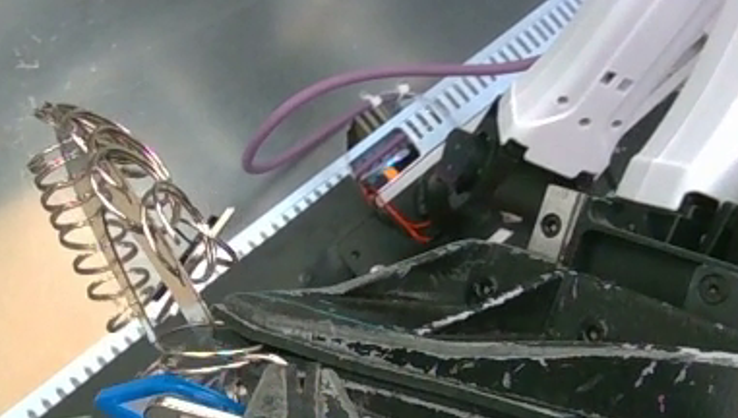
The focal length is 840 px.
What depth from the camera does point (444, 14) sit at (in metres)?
0.704

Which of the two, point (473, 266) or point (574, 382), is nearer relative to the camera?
point (574, 382)

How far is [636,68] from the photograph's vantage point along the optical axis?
1.497 ft

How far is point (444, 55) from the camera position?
0.692 m

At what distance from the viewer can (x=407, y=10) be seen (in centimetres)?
69.4

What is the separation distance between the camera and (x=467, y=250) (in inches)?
7.81

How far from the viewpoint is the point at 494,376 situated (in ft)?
0.506

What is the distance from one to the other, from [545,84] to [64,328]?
0.335 m

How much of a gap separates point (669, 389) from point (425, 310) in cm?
5.0

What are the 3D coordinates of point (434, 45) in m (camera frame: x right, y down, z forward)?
(0.051, -0.130, 0.693)

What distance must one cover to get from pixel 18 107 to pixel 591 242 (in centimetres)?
47.2

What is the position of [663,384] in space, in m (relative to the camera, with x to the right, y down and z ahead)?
(0.053, 0.032, 0.153)

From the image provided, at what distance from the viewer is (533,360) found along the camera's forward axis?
0.504 feet

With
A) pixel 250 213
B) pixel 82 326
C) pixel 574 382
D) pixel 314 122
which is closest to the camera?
pixel 574 382

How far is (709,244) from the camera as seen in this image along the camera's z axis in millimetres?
275

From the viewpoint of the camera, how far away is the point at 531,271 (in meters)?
0.195

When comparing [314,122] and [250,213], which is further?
[314,122]

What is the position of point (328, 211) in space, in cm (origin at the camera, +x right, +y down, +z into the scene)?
(-3.1, 0.3, 61.4)

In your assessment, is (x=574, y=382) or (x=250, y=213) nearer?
(x=574, y=382)

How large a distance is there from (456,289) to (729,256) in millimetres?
119

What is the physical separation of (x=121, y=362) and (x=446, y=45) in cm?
36.2

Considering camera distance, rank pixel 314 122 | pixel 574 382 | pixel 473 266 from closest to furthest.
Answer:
pixel 574 382 < pixel 473 266 < pixel 314 122
